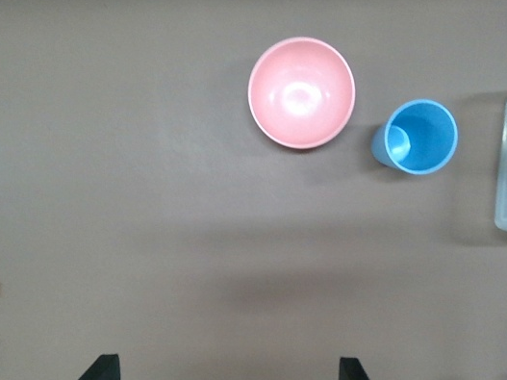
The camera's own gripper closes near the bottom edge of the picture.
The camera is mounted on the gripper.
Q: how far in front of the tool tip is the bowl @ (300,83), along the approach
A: 36.5cm
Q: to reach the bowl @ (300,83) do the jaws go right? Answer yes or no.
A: yes
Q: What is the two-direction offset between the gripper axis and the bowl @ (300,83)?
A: right: 7.3cm, up: 21.7cm
